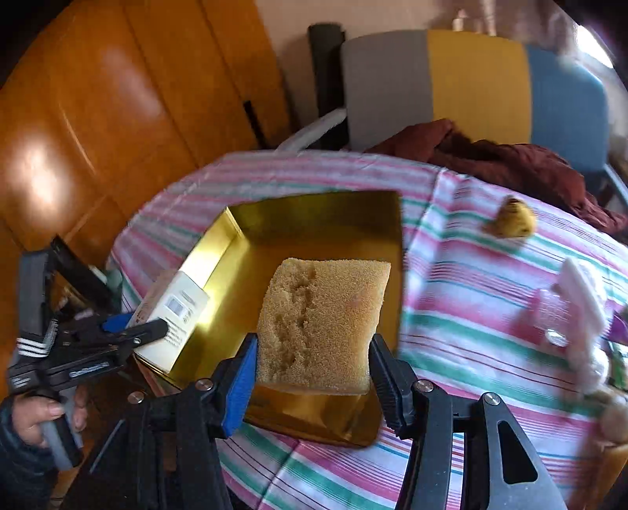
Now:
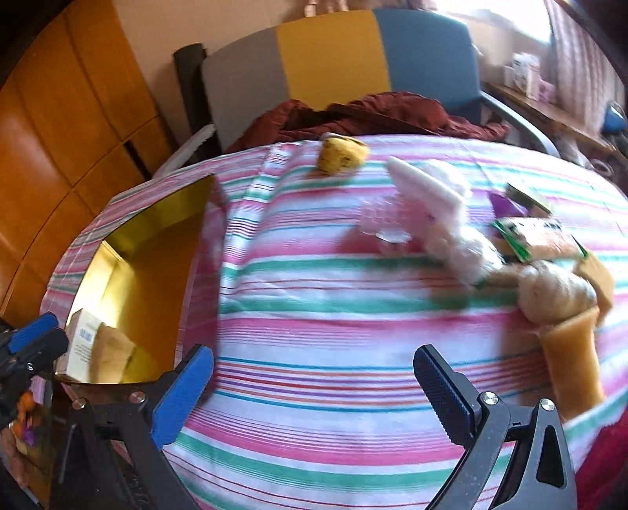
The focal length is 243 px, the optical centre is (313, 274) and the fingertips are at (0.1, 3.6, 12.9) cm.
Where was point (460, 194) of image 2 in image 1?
[603, 313]
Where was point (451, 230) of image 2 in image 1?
[590, 346]
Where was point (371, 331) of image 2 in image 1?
[517, 416]
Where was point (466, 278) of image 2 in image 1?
[583, 388]
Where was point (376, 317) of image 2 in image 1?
[524, 406]
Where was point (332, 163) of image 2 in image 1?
[511, 228]
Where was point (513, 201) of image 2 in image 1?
[626, 326]
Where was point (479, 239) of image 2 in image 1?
[603, 363]
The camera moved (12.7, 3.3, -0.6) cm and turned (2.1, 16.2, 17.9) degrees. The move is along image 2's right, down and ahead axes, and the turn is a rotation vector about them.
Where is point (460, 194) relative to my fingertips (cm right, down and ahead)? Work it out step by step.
In image 1: (603, 313)
Lens distortion: too large to triangulate
Depth ~ 22.7 cm
Right of the camera ~ 16.8 cm
Down from the camera ~ -9.1 cm
From the fingertips = (right, down, depth) - fingertips = (16.8, -9.1, 22.7) - (0.1, 3.6, 12.9) = (16.7, -12.7, 9.8) cm
Between the fingers? no
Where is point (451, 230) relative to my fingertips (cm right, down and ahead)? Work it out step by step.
In image 1: (590, 346)
Lens distortion: too large to triangulate
Depth ~ 18.2 cm
Right of the camera ~ 11.9 cm
Down from the camera ~ -3.9 cm
From the fingertips = (right, down, depth) - fingertips = (11.9, -3.9, 18.2) - (0.1, 3.6, 12.9) = (11.8, -7.5, 5.3) cm
Between the fingers? no
